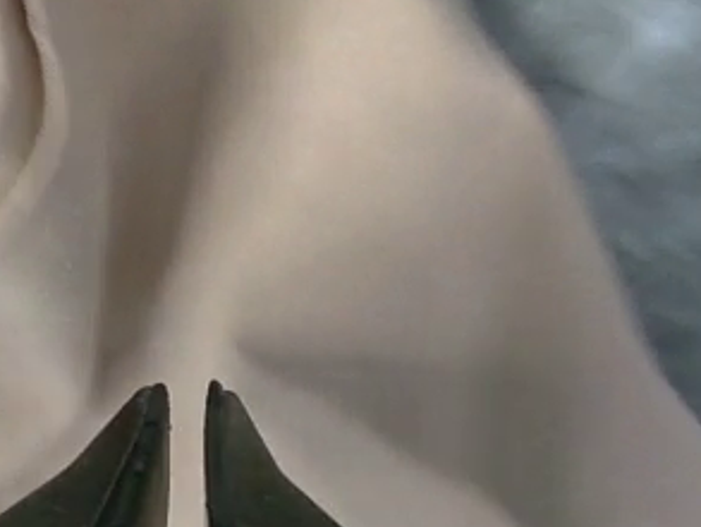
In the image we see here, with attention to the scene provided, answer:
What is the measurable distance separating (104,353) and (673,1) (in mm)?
111

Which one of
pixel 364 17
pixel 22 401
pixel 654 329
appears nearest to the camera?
pixel 364 17

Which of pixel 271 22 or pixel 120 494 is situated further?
pixel 271 22

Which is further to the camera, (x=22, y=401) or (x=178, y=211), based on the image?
(x=22, y=401)

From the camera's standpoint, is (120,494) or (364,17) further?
(364,17)

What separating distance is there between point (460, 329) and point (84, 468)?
79 millimetres

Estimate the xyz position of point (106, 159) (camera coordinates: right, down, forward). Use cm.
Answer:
(-3.9, -1.6, 14.6)

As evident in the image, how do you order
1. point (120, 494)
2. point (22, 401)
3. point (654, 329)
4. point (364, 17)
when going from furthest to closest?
point (22, 401), point (654, 329), point (364, 17), point (120, 494)

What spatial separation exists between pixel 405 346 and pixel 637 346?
39 mm

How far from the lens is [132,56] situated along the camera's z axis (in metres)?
0.141

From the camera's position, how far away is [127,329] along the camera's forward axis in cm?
17.0

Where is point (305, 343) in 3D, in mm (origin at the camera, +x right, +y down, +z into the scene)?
(-8, 14, 166)

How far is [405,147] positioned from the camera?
0.153 meters

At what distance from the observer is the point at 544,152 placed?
0.153 metres

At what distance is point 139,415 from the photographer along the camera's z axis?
0.132 meters

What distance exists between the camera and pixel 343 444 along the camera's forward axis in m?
0.175

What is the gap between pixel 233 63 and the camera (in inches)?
6.02

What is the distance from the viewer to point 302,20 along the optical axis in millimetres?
151

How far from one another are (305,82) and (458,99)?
0.081 ft

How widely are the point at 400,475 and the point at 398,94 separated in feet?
0.232

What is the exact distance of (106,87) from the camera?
0.455ft

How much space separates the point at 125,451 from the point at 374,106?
68 mm

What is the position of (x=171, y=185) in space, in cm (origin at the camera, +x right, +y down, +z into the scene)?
(-3.1, -1.3, 15.9)
